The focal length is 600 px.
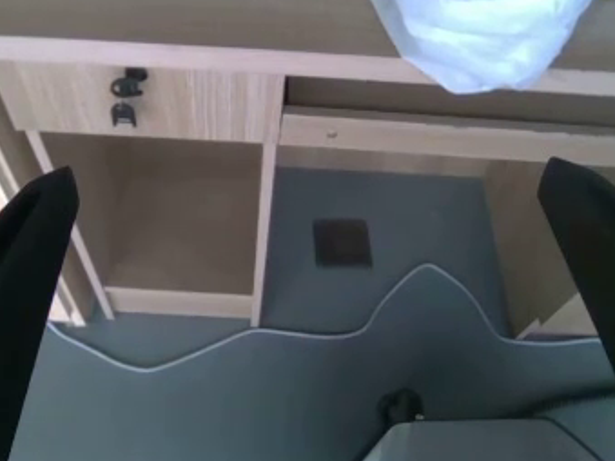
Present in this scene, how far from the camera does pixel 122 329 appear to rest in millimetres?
1109

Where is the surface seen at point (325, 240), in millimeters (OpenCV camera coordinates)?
(34, 21, 1251)

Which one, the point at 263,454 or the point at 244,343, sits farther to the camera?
the point at 244,343

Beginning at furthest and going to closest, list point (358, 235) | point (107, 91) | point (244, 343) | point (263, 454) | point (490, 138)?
point (358, 235) → point (244, 343) → point (263, 454) → point (490, 138) → point (107, 91)

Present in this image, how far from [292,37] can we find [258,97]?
0.080 m

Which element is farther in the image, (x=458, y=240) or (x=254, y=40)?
(x=458, y=240)

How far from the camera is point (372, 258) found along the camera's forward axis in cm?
124.7

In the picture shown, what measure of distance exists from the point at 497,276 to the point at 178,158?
694mm

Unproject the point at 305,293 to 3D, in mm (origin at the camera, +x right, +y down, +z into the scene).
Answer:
(-7, 125, 1192)

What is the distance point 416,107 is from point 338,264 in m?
0.604

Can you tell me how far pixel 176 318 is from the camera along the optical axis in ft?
3.718

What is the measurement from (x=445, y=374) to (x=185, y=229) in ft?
1.807

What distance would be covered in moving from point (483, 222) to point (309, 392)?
54.6 cm

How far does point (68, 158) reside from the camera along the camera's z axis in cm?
76.6

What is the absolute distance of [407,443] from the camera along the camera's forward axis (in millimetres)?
836

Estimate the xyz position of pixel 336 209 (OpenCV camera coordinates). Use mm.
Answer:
(60, -45, 1304)

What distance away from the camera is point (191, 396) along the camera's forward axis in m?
1.061

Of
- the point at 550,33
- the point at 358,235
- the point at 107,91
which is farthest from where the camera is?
the point at 358,235

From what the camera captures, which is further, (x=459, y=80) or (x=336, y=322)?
(x=336, y=322)

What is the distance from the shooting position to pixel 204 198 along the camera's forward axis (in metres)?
1.136

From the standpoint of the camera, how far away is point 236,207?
1136mm

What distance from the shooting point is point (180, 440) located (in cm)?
102.0

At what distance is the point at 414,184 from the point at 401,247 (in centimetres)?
17.4
